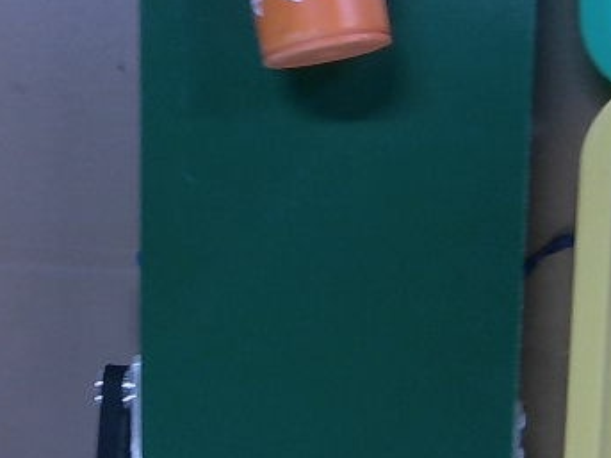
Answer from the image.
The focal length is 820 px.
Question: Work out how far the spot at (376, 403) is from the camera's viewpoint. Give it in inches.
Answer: 13.1 in.

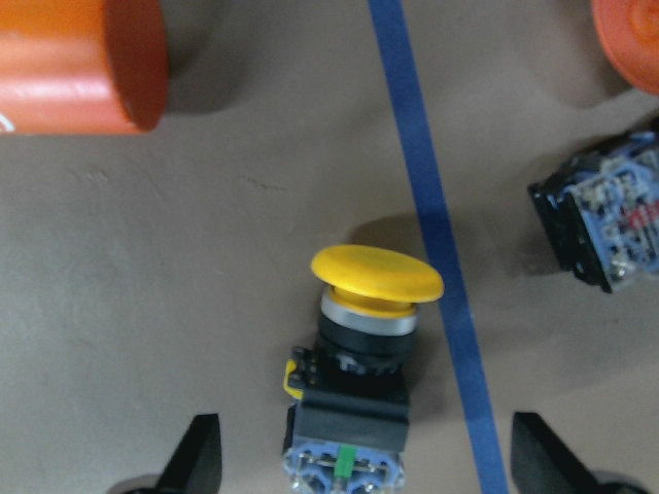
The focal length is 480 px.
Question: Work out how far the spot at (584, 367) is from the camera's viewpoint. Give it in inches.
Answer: 6.6 in.

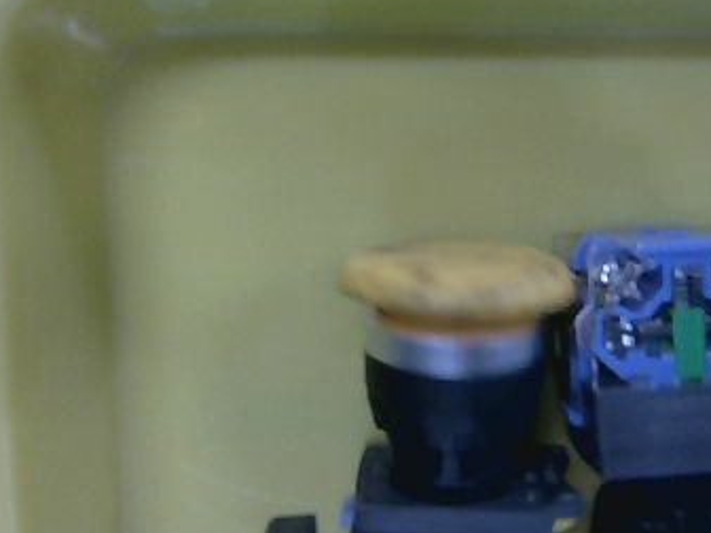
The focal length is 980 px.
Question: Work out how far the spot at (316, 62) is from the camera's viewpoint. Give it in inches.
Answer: 6.9 in.

